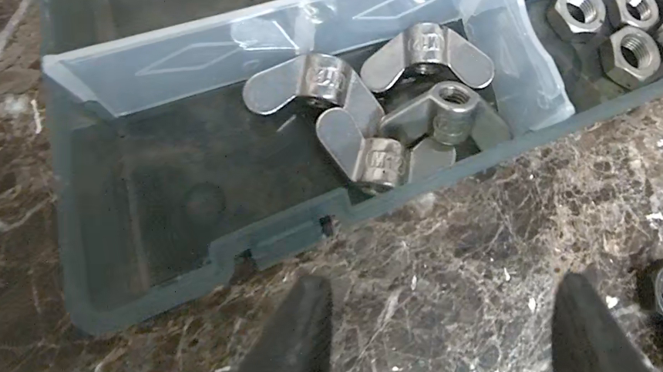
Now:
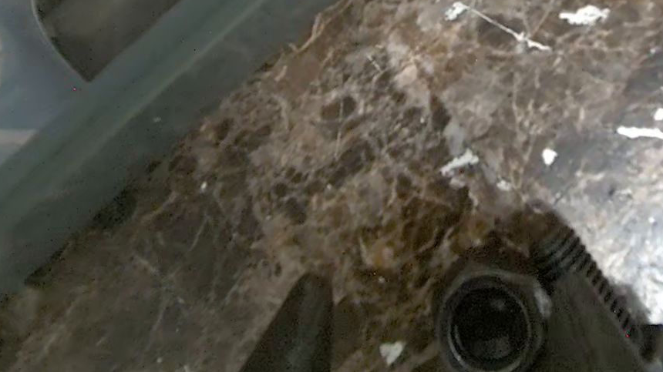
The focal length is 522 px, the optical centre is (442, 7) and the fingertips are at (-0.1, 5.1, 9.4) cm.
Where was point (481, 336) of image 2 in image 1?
out of view
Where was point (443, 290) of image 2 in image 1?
[654, 269]
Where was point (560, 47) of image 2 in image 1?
out of view
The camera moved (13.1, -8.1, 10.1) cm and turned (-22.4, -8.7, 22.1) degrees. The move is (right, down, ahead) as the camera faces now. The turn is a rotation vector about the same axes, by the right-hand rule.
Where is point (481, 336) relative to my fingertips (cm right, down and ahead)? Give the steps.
In image 1: out of view, so can't triangulate
Depth ≈ 10.3 cm
Right of the camera ≈ 0.8 cm
Down from the camera ≈ 6.1 cm
Offset = (right, down, depth) − fingertips = (0.8, 6.1, 10.3) − (-0.1, 5.1, 9.4) = (0.9, 1.0, 0.9) cm
Is that point where the fingertips would close? maybe
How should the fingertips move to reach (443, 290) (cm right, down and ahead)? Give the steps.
In image 1: (654, 269)
Lens distortion: small
With the camera's turn undone = (654, 269) rotated by (22.4, 8.7, -22.1) degrees = (777, -49)
Shift in y = -49 − 290 = -339 px
Pixels from centre = -49 − 7 = -56 px
Depth = (focal length × move down − pixels from centre × move ahead) ÷ shift = (522 × (-8.1) − (-56) × 10.1) ÷ (-339) = (-4228.2 − (-565.6)) ÷ (-339) = -3662.6 ÷ (-339) = 10.8 cm
Right of the camera ≈ 0.0 cm
Down from the camera ≈ 5.5 cm
Offset = (right, down, depth) − fingertips = (0.0, 5.5, 10.8) − (-0.1, 5.1, 9.4) = (0.1, 0.4, 1.4) cm
Is that point where the fingertips would close? maybe
